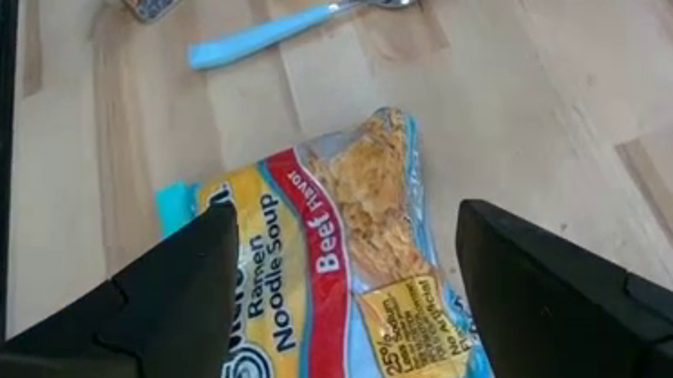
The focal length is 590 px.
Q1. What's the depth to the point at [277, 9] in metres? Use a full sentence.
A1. The estimated depth of the point at [277, 9] from the camera is 0.343m.

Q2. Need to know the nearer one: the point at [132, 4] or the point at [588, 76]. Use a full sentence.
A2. Comparing how far the point at [132, 4] and the point at [588, 76] are from the camera, the nearer is the point at [588, 76].

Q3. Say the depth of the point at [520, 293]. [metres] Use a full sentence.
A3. The range from the camera to the point at [520, 293] is 0.092m.

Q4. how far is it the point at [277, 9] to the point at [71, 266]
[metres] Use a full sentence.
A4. The point at [277, 9] and the point at [71, 266] sit about 0.186m from each other.

